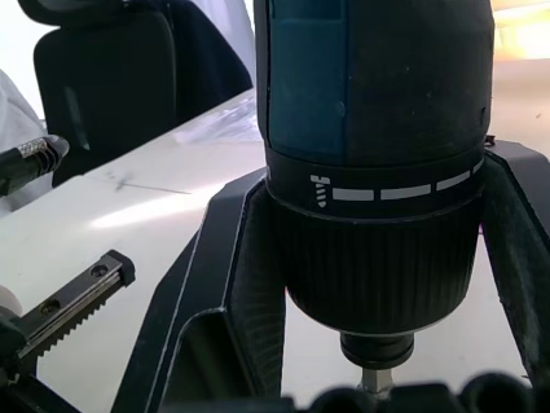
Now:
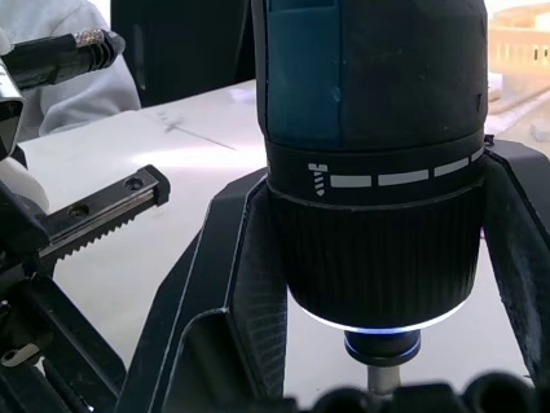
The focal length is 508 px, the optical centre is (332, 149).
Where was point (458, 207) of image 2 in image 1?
on the gripper
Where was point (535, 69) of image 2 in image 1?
hidden
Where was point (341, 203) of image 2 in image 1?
moved
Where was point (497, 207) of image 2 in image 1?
on the gripper
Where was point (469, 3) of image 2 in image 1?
on the gripper
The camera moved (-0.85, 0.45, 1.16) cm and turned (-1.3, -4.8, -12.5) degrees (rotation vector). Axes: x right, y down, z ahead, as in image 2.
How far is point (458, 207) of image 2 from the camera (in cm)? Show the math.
In image 1: it moves with the camera, so can't triangulate
Estimated depth ≈ 7.9 cm
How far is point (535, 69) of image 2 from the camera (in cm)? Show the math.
In image 1: hidden, so can't triangulate
Estimated depth ≈ 46.5 cm
